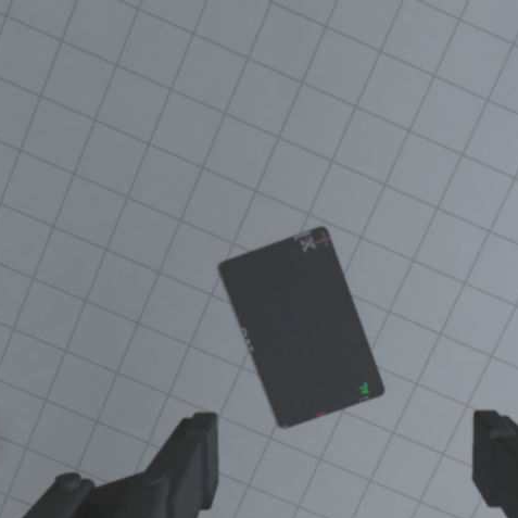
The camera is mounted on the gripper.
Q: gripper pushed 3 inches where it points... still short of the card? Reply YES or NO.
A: YES.
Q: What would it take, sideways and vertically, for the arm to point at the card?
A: 0.4 inches left, 0.0 inches up.
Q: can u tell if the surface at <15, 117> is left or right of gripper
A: Left.
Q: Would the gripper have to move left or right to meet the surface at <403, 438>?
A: Right.
